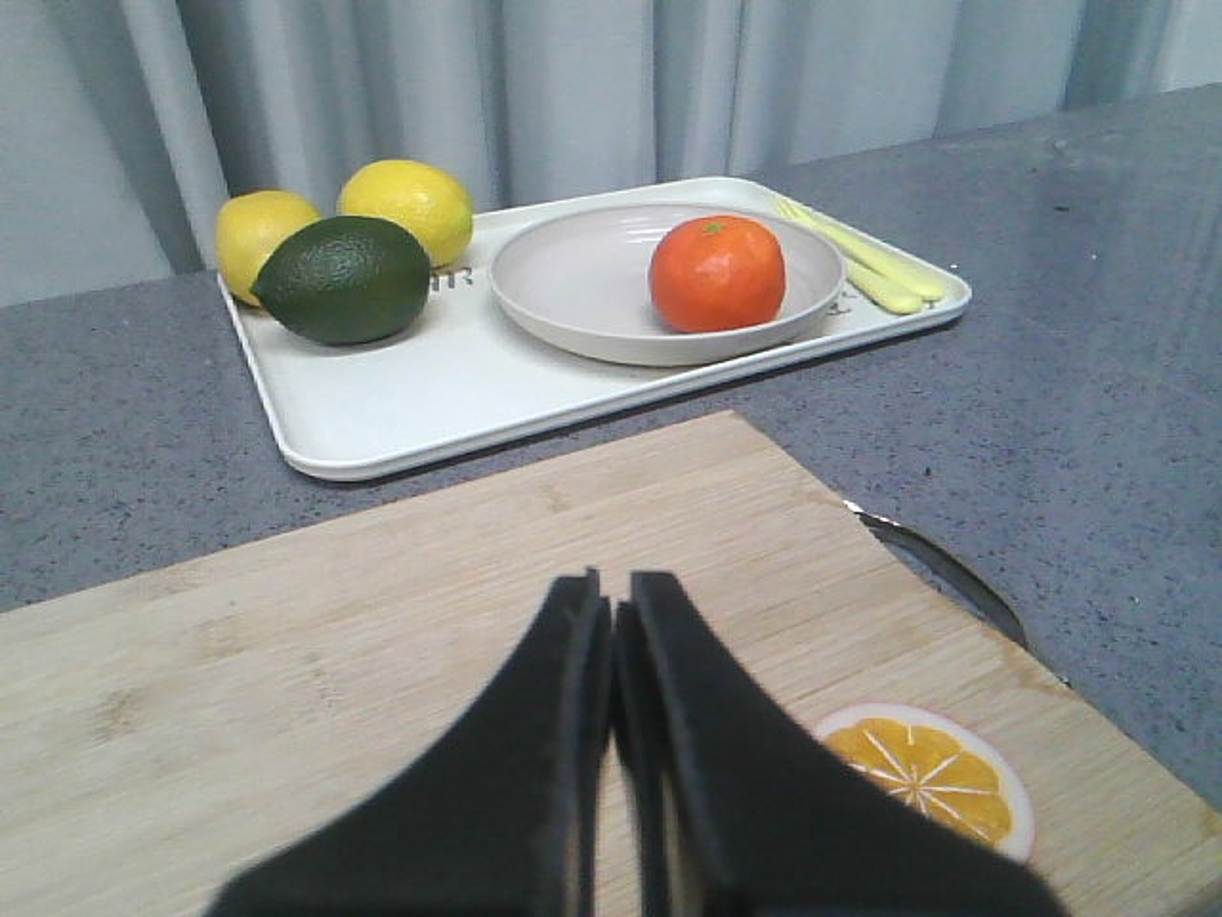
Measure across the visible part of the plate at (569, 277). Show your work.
Real span ≈ 19.2 cm
Edges: (491, 284), (842, 284)
Span in the image = 842 − 491 = 351 px
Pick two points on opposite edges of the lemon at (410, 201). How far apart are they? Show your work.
Real span ≈ 7.5 cm
Edges: (358, 172), (471, 236)
Span in the image = √((471 − 358)² + (236 − 172)²) = 130 px
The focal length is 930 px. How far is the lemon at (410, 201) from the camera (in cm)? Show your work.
Distance = focal length × real span / span in the image = 930 × 7.5 / 130 = 53.7 cm
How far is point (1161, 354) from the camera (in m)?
0.483
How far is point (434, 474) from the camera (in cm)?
39.5
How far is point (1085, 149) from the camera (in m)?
0.801
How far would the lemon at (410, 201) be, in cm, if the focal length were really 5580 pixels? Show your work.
Distance = focal length × real span / span in the image = 5580 × 7.5 / 130 = 321.9 cm
